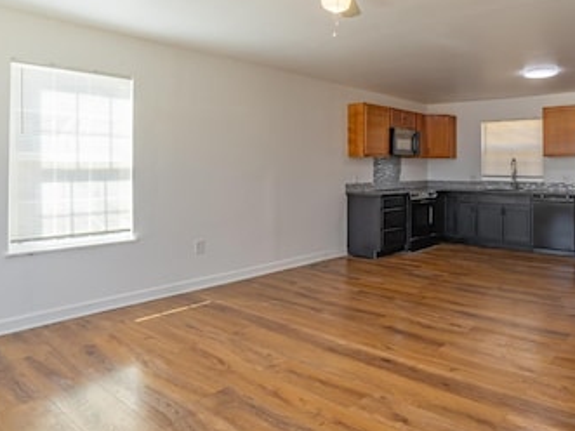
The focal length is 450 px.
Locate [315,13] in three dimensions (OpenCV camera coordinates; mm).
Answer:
(221, -1529, 3284)

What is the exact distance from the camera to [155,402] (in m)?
2.68

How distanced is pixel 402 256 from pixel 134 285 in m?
3.28

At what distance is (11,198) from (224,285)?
197cm

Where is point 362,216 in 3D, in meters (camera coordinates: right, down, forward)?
(1.07, 0.00, 6.15)

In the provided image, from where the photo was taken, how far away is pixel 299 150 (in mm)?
5735

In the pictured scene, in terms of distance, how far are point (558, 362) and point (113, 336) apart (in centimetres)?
310

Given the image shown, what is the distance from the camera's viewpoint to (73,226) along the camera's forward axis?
4301 millimetres

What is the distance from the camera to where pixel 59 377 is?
10.2 ft

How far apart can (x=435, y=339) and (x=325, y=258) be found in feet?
9.98

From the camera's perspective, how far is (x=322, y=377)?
8.98 ft

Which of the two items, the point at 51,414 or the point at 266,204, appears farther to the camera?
the point at 266,204

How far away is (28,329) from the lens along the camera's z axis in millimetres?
4042

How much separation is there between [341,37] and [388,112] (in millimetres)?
2767

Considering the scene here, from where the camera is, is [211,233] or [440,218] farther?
[440,218]

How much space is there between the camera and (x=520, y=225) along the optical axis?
5.96 m

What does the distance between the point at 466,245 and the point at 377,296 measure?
10.1 ft

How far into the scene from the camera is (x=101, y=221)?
14.5 ft

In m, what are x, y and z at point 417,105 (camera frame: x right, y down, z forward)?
(2.28, -1.93, 7.36)

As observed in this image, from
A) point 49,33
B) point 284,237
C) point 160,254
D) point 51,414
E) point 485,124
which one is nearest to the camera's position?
point 51,414

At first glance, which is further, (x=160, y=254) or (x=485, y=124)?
(x=485, y=124)

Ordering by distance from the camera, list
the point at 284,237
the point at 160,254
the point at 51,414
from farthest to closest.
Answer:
1. the point at 284,237
2. the point at 160,254
3. the point at 51,414

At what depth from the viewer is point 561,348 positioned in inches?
108
